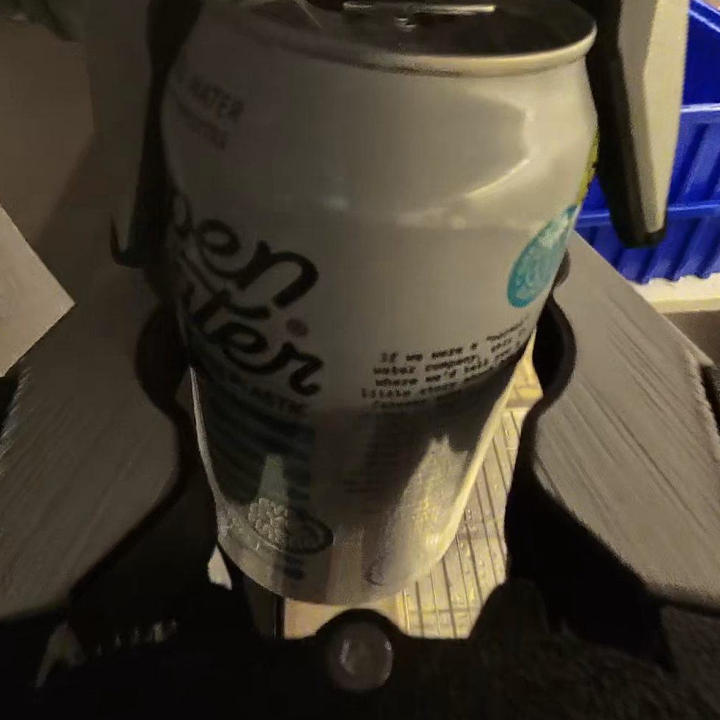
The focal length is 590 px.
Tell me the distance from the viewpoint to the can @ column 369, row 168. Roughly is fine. 6 centimetres
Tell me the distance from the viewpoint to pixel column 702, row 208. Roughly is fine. 49 centimetres
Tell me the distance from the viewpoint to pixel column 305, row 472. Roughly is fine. 10 centimetres
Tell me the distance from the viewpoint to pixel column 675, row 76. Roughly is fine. 8 centimetres
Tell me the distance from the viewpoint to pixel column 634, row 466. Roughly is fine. 8 centimetres
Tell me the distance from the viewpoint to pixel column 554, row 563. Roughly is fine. 7 centimetres
